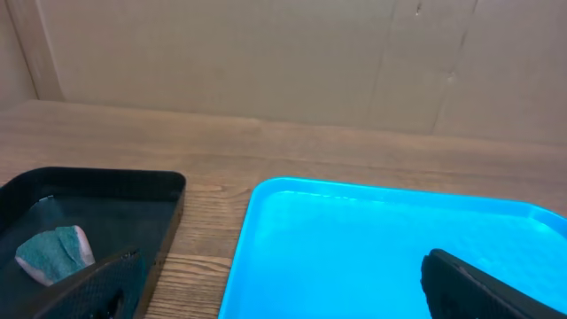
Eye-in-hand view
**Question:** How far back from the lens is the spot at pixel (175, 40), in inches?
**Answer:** 21.7

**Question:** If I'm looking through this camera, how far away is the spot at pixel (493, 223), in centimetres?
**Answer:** 37.1

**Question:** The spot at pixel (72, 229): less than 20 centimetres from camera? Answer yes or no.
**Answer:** no

